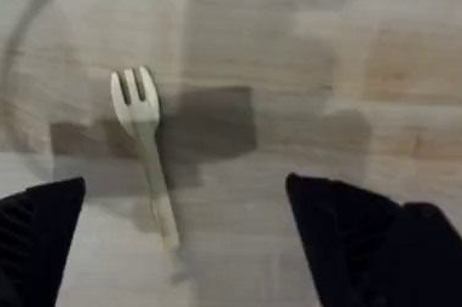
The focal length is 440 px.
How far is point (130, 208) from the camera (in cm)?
27.3
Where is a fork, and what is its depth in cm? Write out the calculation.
Position in the image: (148, 148)
Opposite edges: (127, 69), (172, 249)
Size in pixels = √((172 − 127)² + (249 − 69)²) = 186 px
Actual size ≈ 11.4 cm
Distance = focal length × actual size / size in pixels = 440 × 11.4 / 186 = 27.0 cm
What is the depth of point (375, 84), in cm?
26.5
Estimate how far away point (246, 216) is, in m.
0.281
